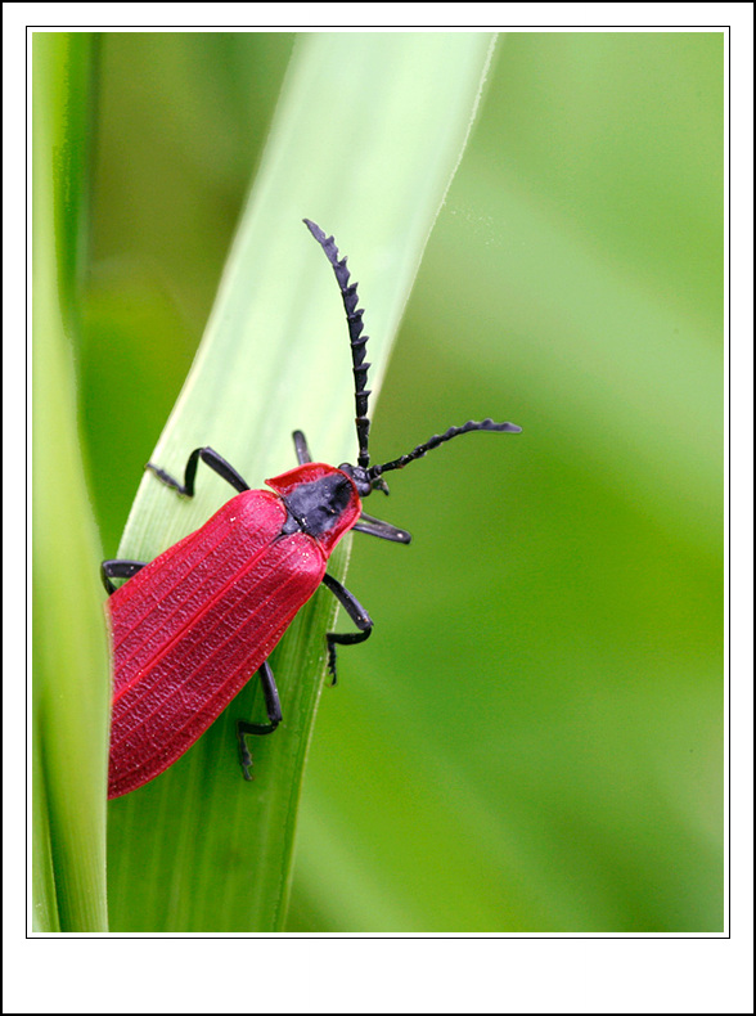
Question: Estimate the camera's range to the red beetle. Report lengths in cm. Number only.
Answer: 1.7

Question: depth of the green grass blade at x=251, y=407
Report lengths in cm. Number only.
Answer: 1.7

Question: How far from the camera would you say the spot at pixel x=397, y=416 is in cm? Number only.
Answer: 2.0

